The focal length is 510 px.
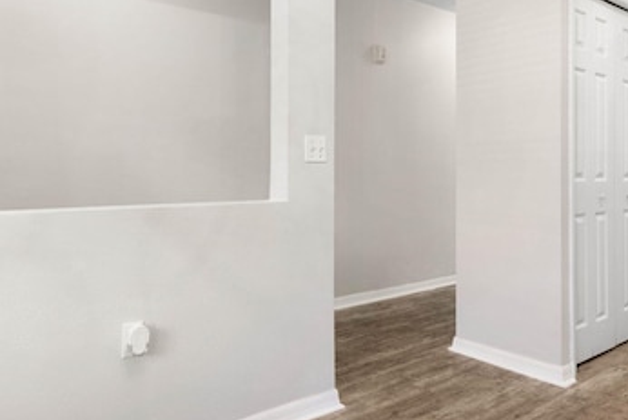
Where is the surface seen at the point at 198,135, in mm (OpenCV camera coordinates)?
(-778, -516, 3422)

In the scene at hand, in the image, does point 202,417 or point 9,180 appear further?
point 9,180

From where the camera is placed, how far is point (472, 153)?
3.07 meters

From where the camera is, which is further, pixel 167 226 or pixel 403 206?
pixel 403 206

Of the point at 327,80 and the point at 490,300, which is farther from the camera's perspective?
the point at 490,300

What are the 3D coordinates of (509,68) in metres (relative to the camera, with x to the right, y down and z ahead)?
(1.12, -0.82, 2.84)

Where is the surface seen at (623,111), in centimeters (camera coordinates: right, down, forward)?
(199, -64, 319)

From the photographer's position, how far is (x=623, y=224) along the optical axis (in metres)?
3.23

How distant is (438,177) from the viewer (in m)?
4.89

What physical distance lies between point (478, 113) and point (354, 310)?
74.7 inches

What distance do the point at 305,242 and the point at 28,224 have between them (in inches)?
43.4

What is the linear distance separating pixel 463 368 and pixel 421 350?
340 millimetres

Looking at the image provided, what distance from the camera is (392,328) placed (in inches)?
145

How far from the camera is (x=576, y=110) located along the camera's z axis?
279 centimetres

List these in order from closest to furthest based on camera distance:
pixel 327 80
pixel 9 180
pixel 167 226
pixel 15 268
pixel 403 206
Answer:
pixel 15 268, pixel 167 226, pixel 327 80, pixel 9 180, pixel 403 206

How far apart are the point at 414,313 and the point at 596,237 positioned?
59.0 inches

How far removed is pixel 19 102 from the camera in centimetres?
277

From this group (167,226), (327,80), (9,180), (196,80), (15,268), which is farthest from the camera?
(196,80)

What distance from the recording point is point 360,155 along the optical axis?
168 inches

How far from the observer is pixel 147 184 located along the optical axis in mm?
3228

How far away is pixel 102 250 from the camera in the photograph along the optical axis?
1801 millimetres

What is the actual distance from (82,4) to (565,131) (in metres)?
2.83

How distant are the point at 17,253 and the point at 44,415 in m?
0.54
